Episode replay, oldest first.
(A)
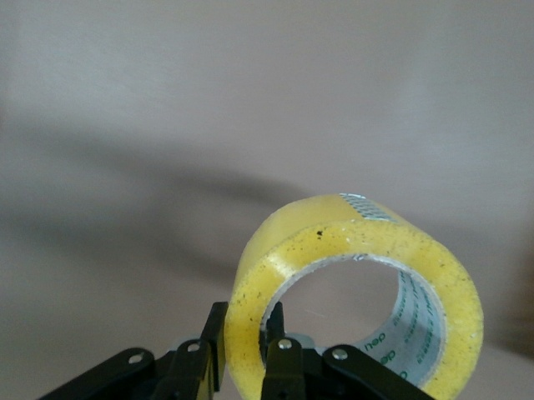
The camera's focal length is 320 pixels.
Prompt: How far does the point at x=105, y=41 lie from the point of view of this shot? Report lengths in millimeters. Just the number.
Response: 315

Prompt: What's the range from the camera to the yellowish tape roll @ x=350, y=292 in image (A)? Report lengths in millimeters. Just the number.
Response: 330

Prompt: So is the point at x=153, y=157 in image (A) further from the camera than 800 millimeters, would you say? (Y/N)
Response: N

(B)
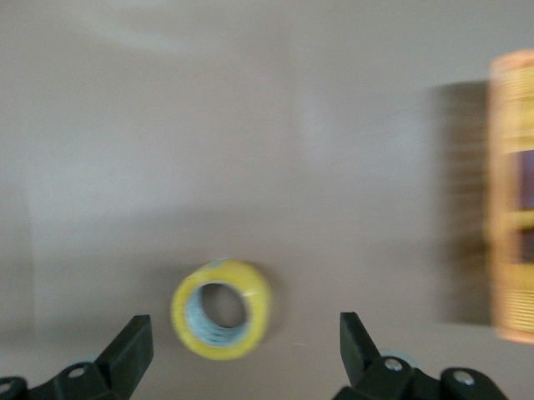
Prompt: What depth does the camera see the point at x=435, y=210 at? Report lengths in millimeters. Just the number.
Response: 387

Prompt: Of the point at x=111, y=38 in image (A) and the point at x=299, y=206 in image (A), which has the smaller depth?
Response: point at x=299, y=206 in image (A)

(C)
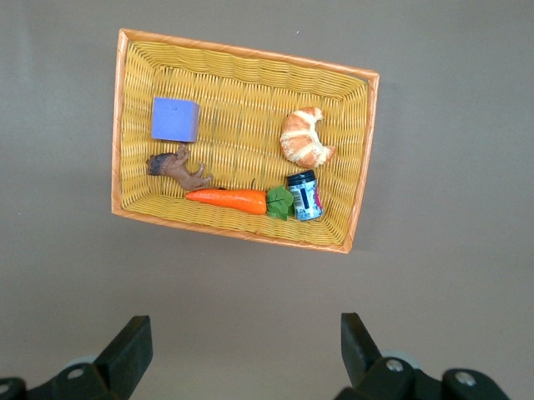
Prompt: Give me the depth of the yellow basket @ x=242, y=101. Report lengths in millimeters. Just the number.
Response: 551

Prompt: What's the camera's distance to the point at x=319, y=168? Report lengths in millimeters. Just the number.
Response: 569

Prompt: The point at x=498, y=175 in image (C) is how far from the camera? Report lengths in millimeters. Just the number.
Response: 572

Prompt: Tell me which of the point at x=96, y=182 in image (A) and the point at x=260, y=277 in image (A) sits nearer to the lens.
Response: point at x=260, y=277 in image (A)

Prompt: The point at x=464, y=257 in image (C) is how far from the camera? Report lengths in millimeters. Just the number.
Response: 594

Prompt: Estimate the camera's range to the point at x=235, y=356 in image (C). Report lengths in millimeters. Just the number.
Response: 618

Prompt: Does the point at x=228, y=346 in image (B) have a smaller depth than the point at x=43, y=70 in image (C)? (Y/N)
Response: Y

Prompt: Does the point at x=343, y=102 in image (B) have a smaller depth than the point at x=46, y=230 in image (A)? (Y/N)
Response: N

